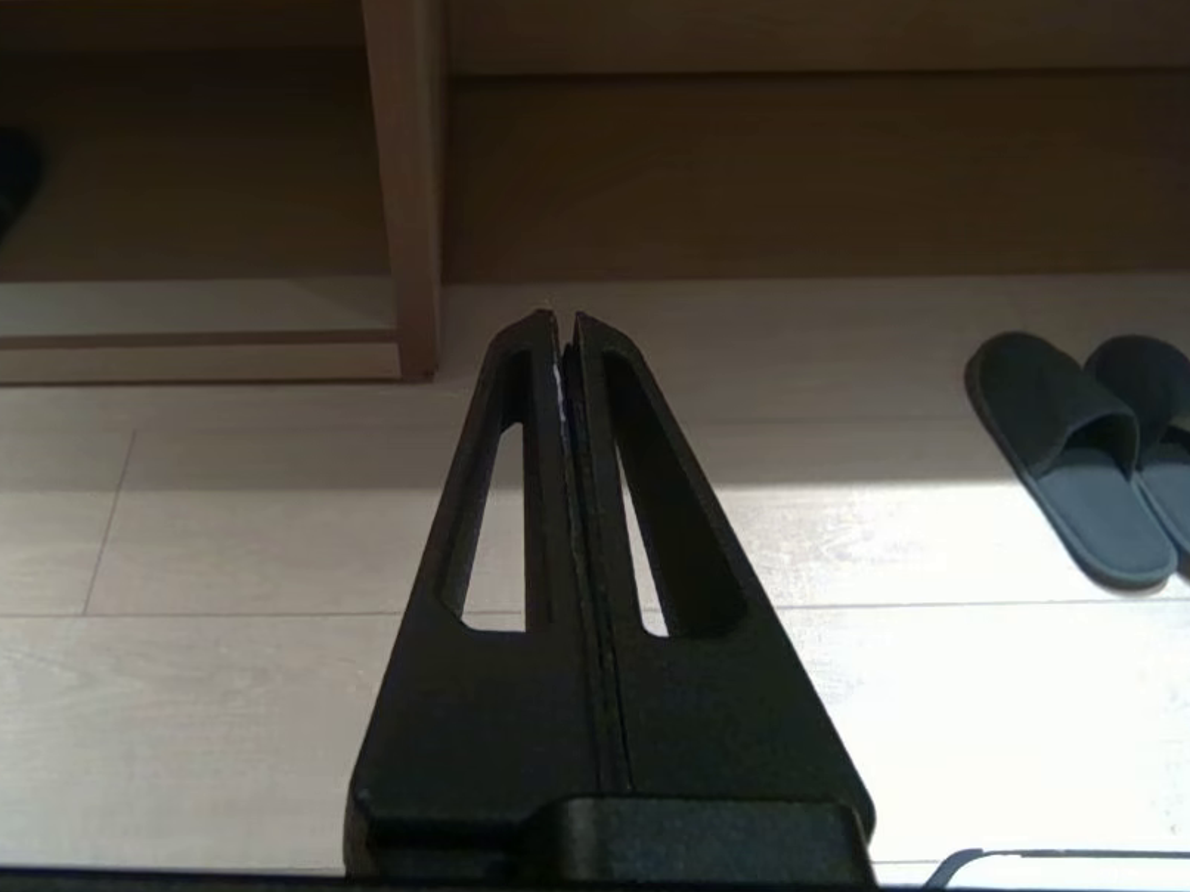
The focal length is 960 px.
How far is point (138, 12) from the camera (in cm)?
117.5
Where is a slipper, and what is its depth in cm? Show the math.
Position in the image: (1060, 429)
Edges: (1001, 333), (1165, 577)
Size in the image = sqrt((1165 - 1001)^2 + (577 - 333)^2) = 294 px
True size: about 26.5 cm
Distance = focal length * true size / size in the image = 960 * 26.5 / 294 = 86.5 cm
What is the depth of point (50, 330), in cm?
91.5
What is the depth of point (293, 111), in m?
1.135
